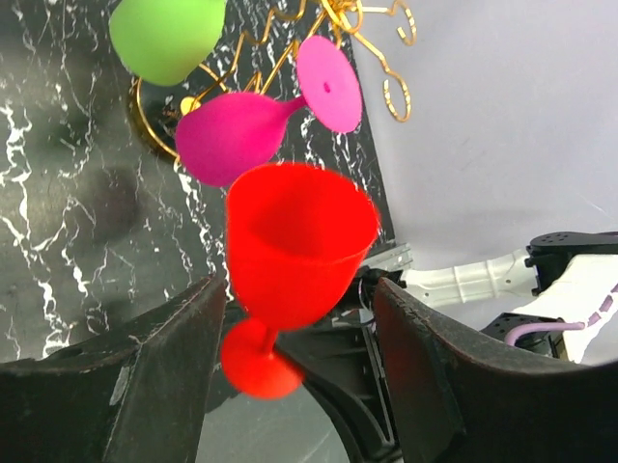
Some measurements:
Operator: Someone faces the lens and wants the disc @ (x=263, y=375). Starting from the green cup, which way should they reach, their left or right?
Robot: Left
Operator: To make the green cup bump the disc by a sideways shove, should the shove go rightward or leftward, as the camera sees it?
Robot: Rightward
